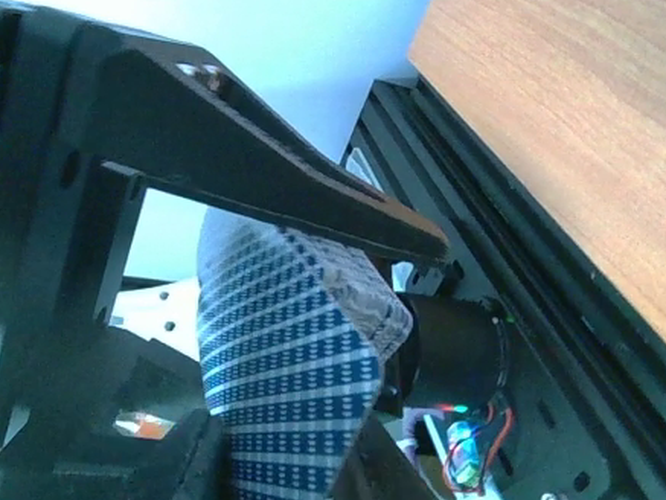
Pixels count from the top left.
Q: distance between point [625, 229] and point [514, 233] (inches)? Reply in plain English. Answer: Roughly 4.2 inches in a straight line.
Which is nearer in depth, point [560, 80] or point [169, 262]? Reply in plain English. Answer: Should be point [560, 80].
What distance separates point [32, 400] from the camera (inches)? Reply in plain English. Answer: I'd estimate 4.7 inches.
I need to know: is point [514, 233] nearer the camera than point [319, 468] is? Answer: No
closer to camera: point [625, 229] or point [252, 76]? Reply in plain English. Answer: Point [625, 229], it seems.
